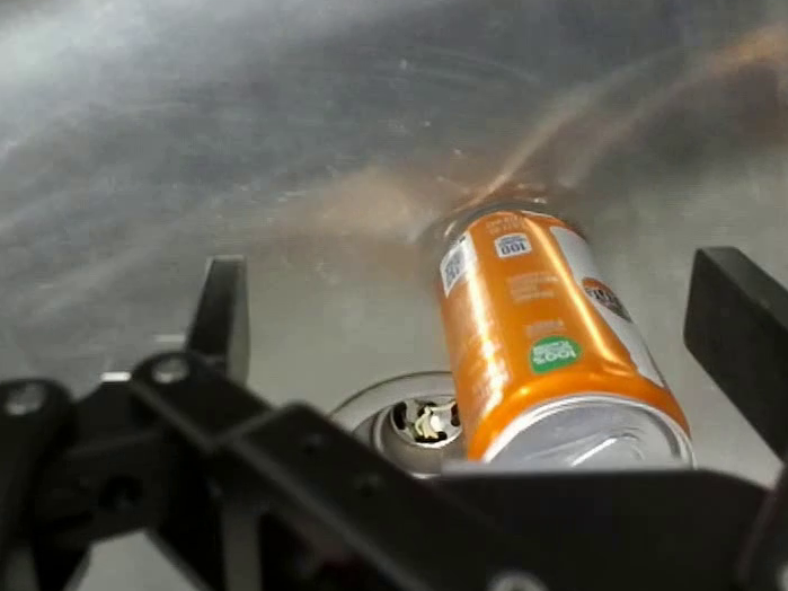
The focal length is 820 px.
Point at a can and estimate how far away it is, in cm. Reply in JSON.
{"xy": [563, 395], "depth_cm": 20.4}
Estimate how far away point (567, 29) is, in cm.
27.0
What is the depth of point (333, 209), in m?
0.298
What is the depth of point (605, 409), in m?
0.201
